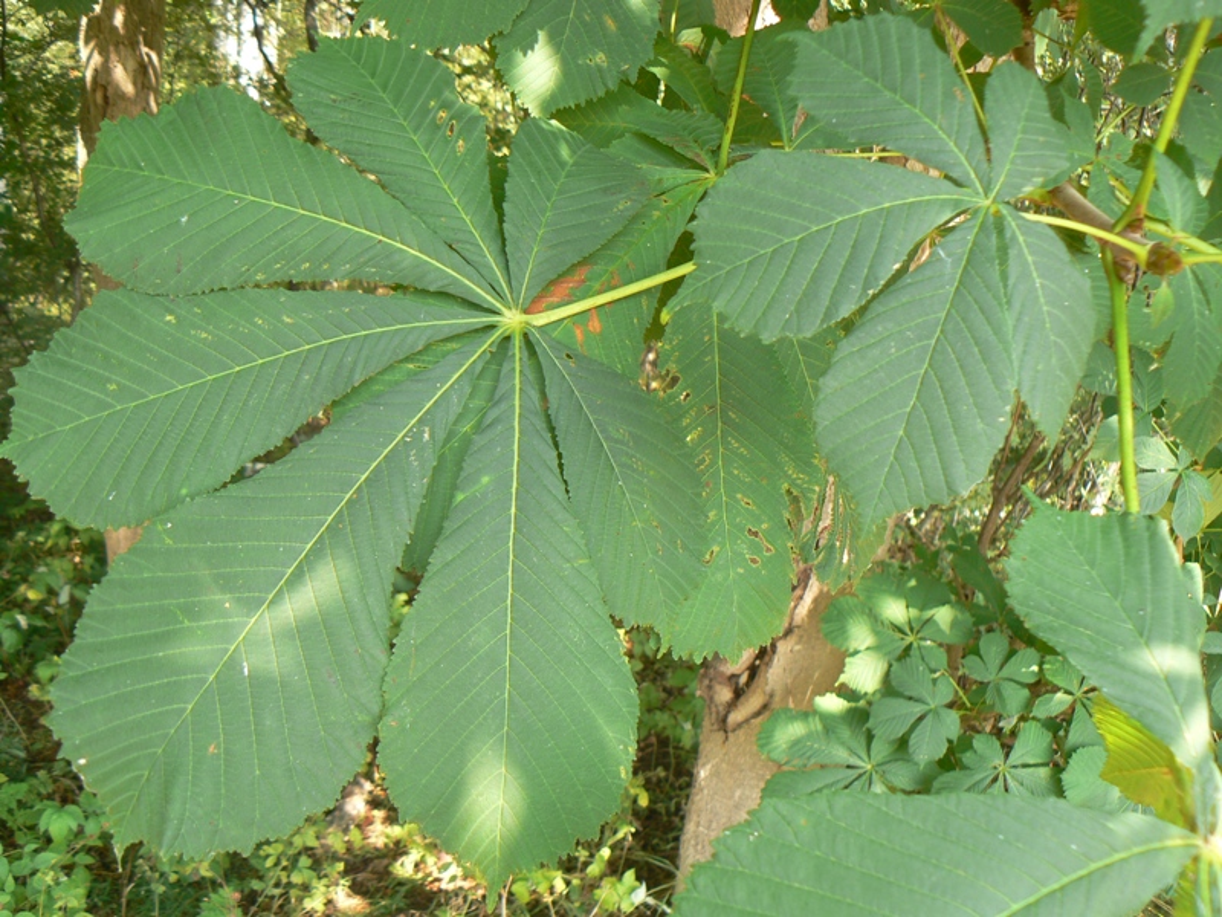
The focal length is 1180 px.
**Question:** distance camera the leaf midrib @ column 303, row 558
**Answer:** That's 422 millimetres.

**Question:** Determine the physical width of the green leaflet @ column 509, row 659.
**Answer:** About 83 millimetres, judging by the image.

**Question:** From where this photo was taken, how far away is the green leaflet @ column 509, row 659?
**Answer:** It's roughly 423 millimetres from the lens.

